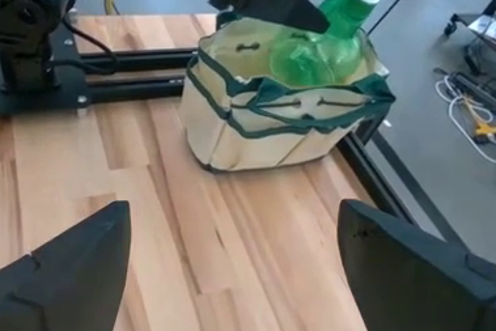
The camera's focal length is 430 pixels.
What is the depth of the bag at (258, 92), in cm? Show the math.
Physical size ≈ 19.9 cm
Endpoints: (182, 99), (385, 81)
Size in pixels = √((385 − 182)² + (99 − 81)²) = 204 px
Distance = focal length × physical size ÷ size in pixels = 430 × 19.9 ÷ 204 = 41.9 cm
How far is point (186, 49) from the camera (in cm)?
60.1
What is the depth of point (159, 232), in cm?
42.3
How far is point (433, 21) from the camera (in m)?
2.808
